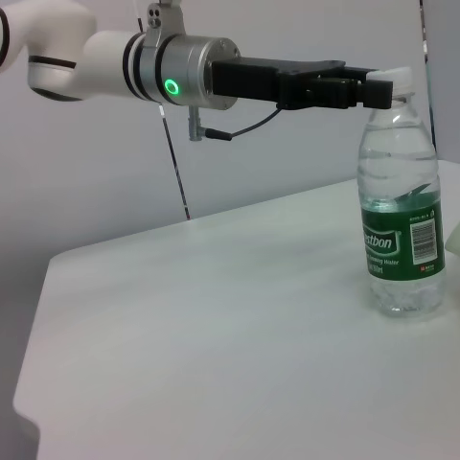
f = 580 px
A grasp on the bottle near (399, 179) requires a jaw opening of about 0.056 metres.
The actual length of the bottle near (399, 179) is close to 0.178 metres.
The bottle near (399, 179) has a depth from the camera of 0.400 metres.
